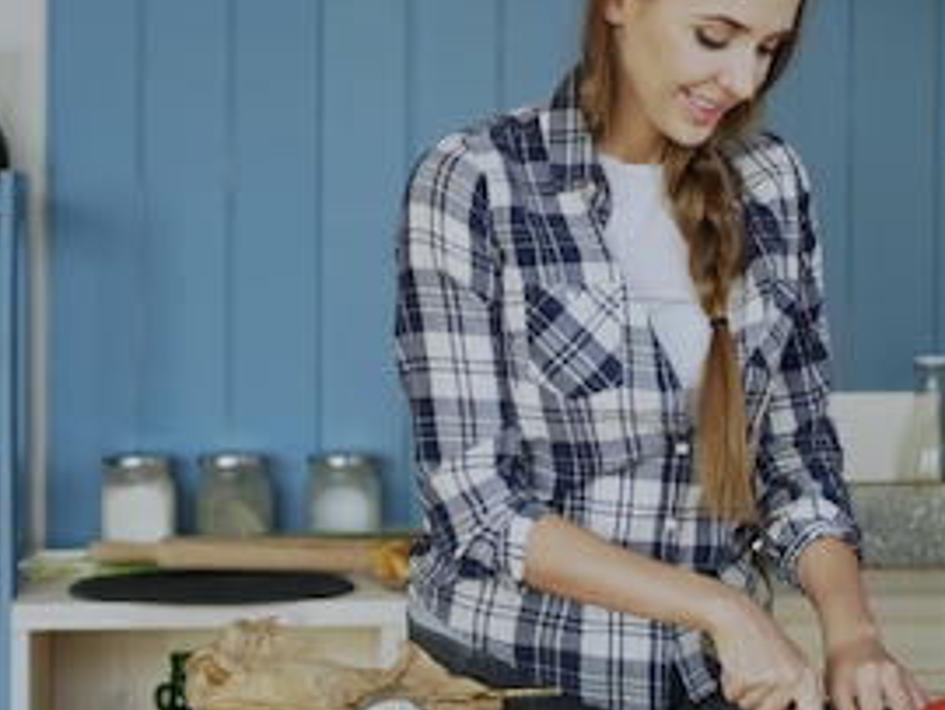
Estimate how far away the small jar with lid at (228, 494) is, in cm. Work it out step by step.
Edges: (233, 451), (233, 537)
Physical span ≈ 12.1 cm
Apparent span = 537 - 451 = 86 px
Focal length ≈ 3000 px
Distance = focal length * physical span / apparent span = 3000 * 12.1 / 86 = 422.1 cm
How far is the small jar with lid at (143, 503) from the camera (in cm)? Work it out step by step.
Edges: (138, 452), (138, 544)
Physical span ≈ 12.6 cm
Apparent span = 544 - 452 = 92 px
Distance = focal length * physical span / apparent span = 3000 * 12.6 / 92 = 410.9 cm
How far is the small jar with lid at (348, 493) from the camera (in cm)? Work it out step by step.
Edges: (344, 452), (344, 535)
Physical span ≈ 11.6 cm
Apparent span = 535 - 452 = 83 px
Distance = focal length * physical span / apparent span = 3000 * 11.6 / 83 = 419.3 cm
